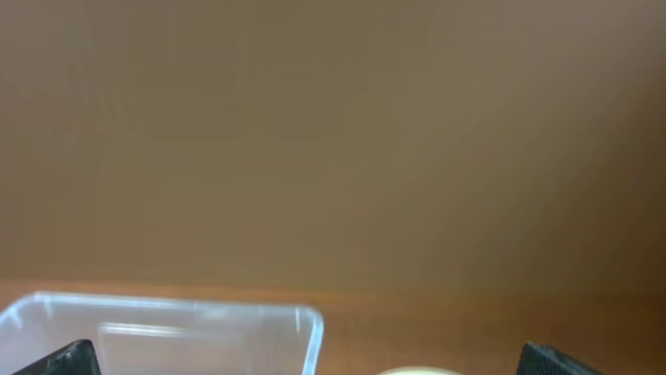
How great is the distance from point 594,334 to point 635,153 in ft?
0.838

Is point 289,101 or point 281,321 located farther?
point 289,101

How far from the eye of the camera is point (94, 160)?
68.0 cm

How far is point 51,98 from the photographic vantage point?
643 millimetres

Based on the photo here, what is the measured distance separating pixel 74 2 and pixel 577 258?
31.78 inches

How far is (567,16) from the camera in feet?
1.721

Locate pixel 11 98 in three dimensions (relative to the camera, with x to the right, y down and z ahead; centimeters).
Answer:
(-49.2, -13.6, 65.1)

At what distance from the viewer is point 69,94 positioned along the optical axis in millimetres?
638

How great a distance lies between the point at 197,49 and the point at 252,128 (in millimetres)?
128

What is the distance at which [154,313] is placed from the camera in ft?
1.656

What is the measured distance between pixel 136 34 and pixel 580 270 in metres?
0.734

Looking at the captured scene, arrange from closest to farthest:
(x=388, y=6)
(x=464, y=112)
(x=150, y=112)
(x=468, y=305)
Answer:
(x=388, y=6)
(x=464, y=112)
(x=150, y=112)
(x=468, y=305)

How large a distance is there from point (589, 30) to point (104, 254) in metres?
0.807

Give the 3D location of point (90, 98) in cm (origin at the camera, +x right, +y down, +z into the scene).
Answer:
(-35.9, -13.2, 63.7)

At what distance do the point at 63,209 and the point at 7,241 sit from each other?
159mm

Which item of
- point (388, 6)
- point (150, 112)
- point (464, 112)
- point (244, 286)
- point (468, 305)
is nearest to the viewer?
point (388, 6)

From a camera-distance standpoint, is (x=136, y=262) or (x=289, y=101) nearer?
(x=289, y=101)

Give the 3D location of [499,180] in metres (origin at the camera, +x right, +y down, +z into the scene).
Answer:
(0.235, -0.009, 0.624)

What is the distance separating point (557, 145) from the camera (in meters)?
0.597

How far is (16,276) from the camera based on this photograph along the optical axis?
80.7 centimetres

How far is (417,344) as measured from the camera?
608 millimetres

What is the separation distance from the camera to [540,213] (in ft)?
2.100
